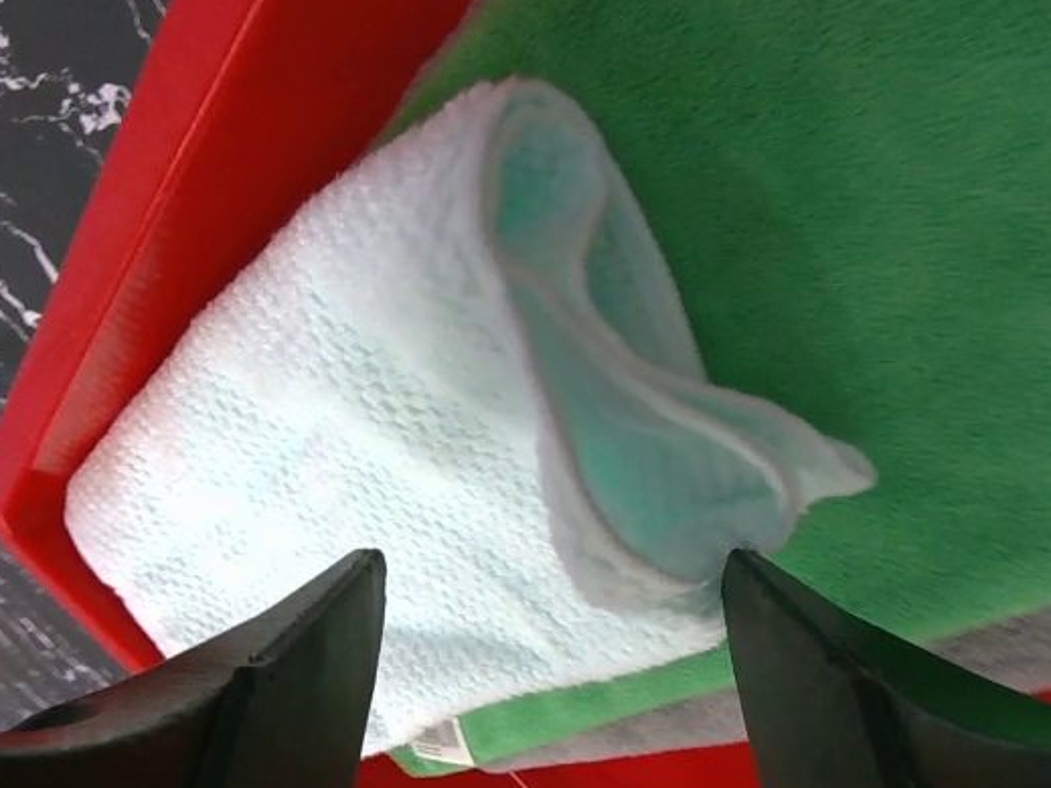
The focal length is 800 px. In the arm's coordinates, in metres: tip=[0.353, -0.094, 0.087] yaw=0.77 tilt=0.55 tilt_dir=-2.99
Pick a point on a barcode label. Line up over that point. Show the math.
Barcode label: pixel (454, 744)
Spot straight below the gripper: (627, 473)
Error right in the image ≈ -0.060 m
Error up in the image ≈ -0.126 m
Image right, in the arm's axes = (cos(yaw), sin(yaw)) = (cos(0.77), sin(0.77)) = (0.718, 0.696)
Image up, in the arm's axes = (-sin(yaw), cos(yaw)) = (-0.696, 0.718)
Move = error right × image right + error up × image up = -0.060 × (0.718, 0.696) + (-0.126) × (-0.696, 0.718) = (0.045, -0.132) m
New position = tip + move = (0.353, -0.094) + (0.045, -0.132) = (0.398, -0.226) m
Length of the move = √(0.045² + (-0.132)²) = 0.139 m
Lined up before moving (within 0.02 m)? 0.139 ≥ 0.02, so no
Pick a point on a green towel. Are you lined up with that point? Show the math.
Green towel: pixel (916, 183)
Spot straight below the gripper: (627, 473)
Error right in the image ≈ 0.047 m
Error up in the image ≈ 0.069 m
Image right, in the arm's axes = (cos(yaw), sin(yaw)) = (cos(0.77), sin(0.77)) = (0.718, 0.696)
Image up, in the arm's axes = (-sin(yaw), cos(yaw)) = (-0.696, 0.718)
Move = error right × image right + error up × image up = 0.047 × (0.718, 0.696) + 0.069 × (-0.696, 0.718) = (-0.014, 0.082) m
New position = tip + move = (0.353, -0.094) + (-0.014, 0.082) = (0.339, -0.012) m
Length of the move = √((-0.014)² + 0.082²) = 0.083 m
Lined up (within 0.02 m)? 0.083 ≥ 0.02, so no
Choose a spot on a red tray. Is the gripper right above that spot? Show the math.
Red tray: pixel (278, 69)
Spot straight below the gripper: (627, 473)
Error right in the image ≈ -0.050 m
Error up in the image ≈ 0.083 m
Image right, in the arm's axes = (cos(yaw), sin(yaw)) = (cos(0.77), sin(0.77)) = (0.718, 0.696)
Image up, in the arm's axes = (-sin(yaw), cos(yaw)) = (-0.696, 0.718)
Move = error right × image right + error up × image up = -0.050 × (0.718, 0.696) + 0.083 × (-0.696, 0.718) = (-0.094, 0.025) m
New position = tip + move = (0.353, -0.094) + (-0.094, 0.025) = (0.259, -0.069) m
Length of the move = √((-0.094)² + 0.025²) = 0.097 m
Lined up (within 0.02 m)? 0.097 ≥ 0.02, so no
